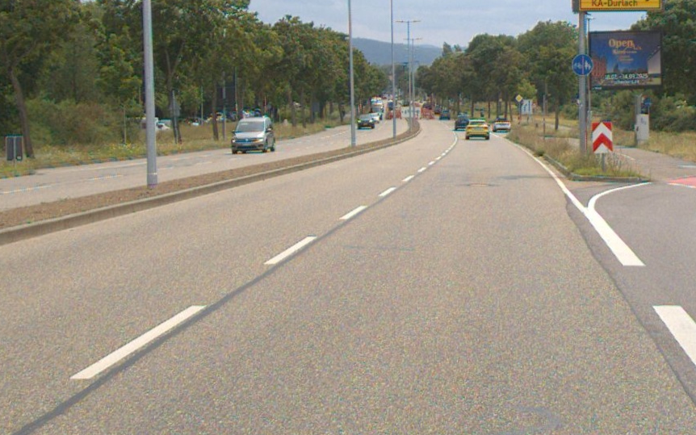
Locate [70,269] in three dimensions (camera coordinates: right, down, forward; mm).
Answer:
(-2757, 476, 13546)

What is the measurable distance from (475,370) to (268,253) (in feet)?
23.5

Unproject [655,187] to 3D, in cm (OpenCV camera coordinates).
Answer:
(695, -61, 2906)

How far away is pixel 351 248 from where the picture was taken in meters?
15.4

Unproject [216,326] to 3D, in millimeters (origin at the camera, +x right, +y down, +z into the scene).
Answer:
(-944, 749, 9744)

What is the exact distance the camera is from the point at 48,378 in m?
7.97

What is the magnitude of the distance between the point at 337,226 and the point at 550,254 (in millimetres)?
4607

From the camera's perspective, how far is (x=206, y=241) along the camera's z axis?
16314mm

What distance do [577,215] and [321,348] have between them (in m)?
12.2

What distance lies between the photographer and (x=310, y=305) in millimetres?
10851

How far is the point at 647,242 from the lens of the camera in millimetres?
16065

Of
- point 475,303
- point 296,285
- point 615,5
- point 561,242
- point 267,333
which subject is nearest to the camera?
point 267,333

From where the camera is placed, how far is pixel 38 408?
7.14 metres

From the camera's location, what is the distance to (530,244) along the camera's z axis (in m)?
15.7

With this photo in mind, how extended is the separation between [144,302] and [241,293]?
33.1 inches

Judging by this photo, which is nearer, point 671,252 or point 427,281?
point 427,281

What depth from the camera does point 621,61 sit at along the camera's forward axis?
63859mm

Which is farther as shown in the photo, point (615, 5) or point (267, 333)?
point (615, 5)

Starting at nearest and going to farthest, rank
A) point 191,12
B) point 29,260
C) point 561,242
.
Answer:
point 29,260 < point 561,242 < point 191,12

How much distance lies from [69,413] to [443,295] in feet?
16.1

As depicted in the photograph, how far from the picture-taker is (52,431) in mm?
6637

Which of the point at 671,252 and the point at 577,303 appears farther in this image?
the point at 671,252

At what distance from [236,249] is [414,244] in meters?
2.19
